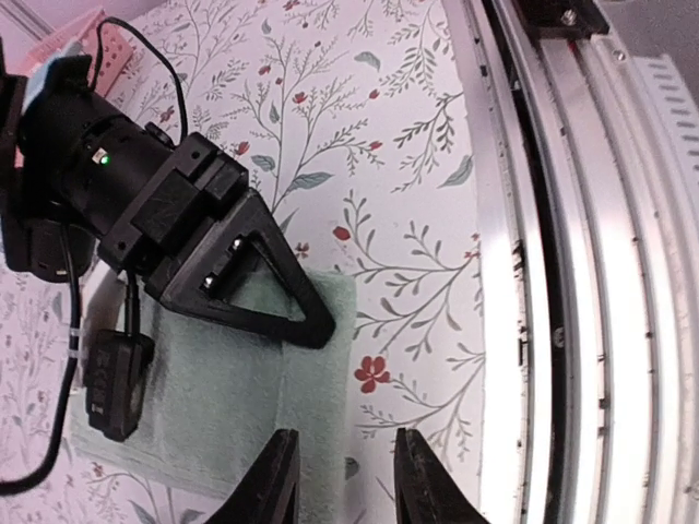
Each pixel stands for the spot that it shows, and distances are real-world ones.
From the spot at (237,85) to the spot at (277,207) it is 13.6 cm.
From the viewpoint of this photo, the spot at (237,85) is 28.5 cm away.
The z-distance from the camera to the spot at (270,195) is 23.5 cm.
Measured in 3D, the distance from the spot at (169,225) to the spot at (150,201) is 1.2 cm.
